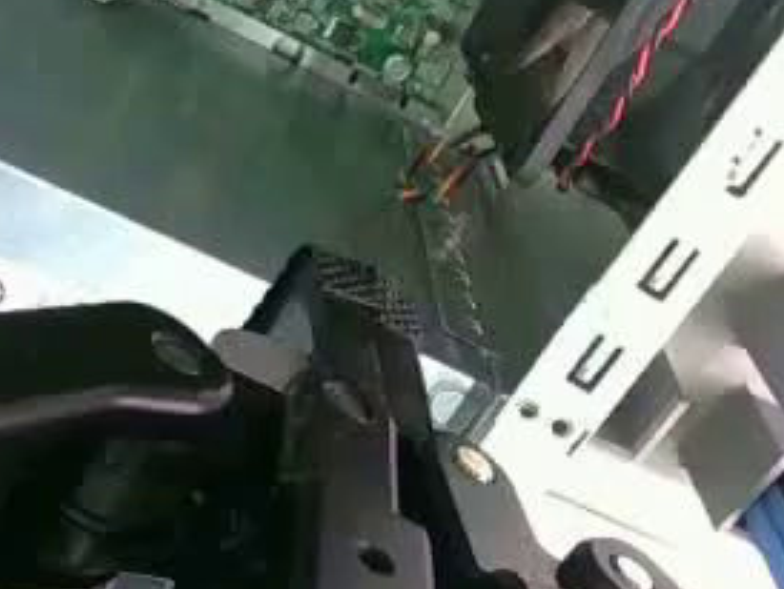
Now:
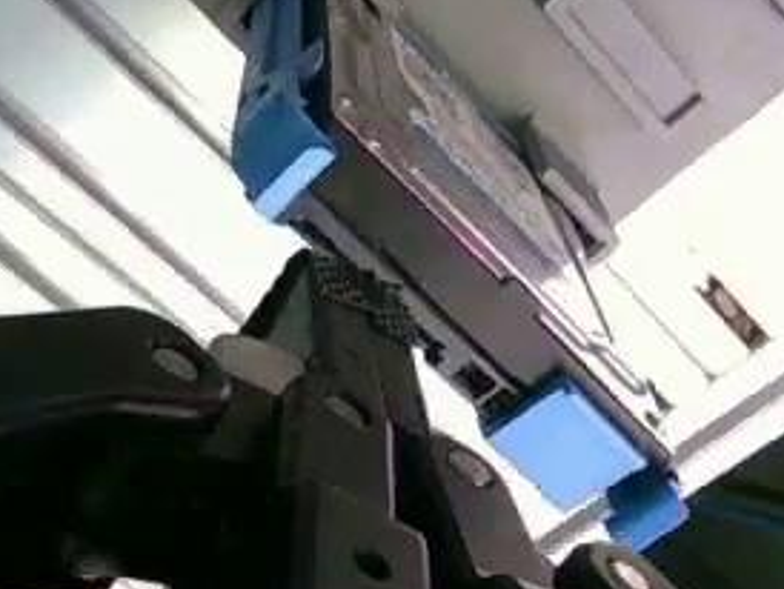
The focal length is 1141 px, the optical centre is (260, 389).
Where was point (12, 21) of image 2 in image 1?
hidden
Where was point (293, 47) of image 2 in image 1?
out of view
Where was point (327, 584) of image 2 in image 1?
on the gripper
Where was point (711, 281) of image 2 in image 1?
out of view
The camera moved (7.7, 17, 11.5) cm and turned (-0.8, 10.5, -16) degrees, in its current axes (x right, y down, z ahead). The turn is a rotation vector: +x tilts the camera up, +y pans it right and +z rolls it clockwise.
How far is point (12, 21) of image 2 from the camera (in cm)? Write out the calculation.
Match in image 1: hidden, so can't triangulate
Estimated depth ≈ 34.2 cm
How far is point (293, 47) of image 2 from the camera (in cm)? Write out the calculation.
Match in image 1: out of view, so can't triangulate
Estimated depth ≈ 23.3 cm
